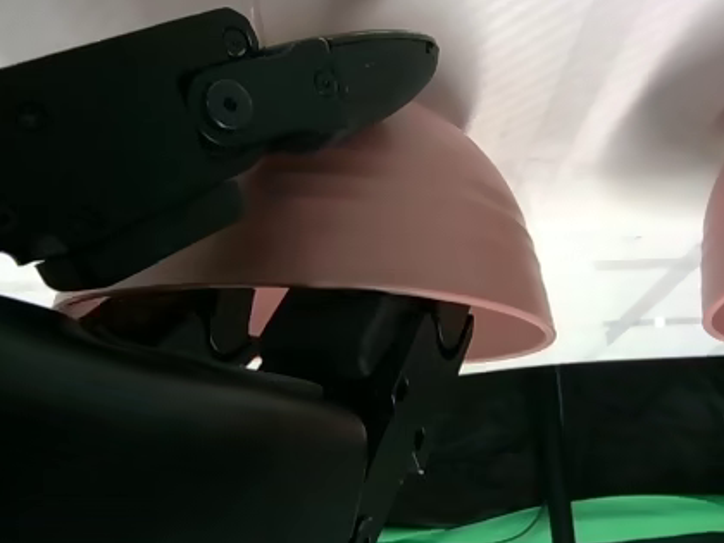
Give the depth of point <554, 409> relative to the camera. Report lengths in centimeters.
77.1 cm
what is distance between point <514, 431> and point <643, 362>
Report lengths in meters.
0.167 m
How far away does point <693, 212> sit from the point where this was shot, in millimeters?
277 mm
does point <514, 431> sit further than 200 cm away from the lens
no
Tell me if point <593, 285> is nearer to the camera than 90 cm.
yes
